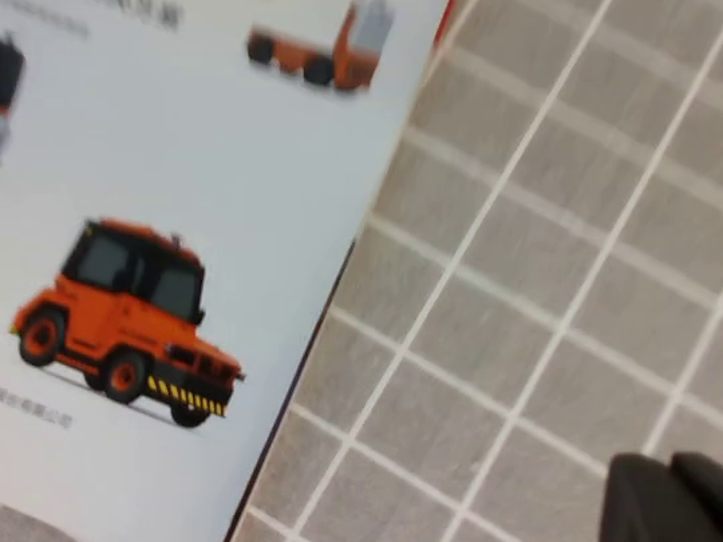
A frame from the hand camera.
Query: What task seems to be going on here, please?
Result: The camera seems to be held over a printed sheet, perhaps to view it or pick it up, though the exact task isn't clear.
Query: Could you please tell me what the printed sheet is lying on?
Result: A grey surface with a light grid
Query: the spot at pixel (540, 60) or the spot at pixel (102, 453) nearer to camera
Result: the spot at pixel (102, 453)
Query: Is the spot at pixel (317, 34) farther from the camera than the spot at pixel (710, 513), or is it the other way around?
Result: the spot at pixel (317, 34)
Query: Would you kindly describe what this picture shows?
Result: A slightly blurry view from above shows a white printed sheet with pictures of orange vehicles on a grey surface with a light grid, with a dark object at the bottom right corner.
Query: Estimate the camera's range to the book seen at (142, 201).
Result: around 0.317 metres
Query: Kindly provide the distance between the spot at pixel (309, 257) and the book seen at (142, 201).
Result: around 0.069 metres
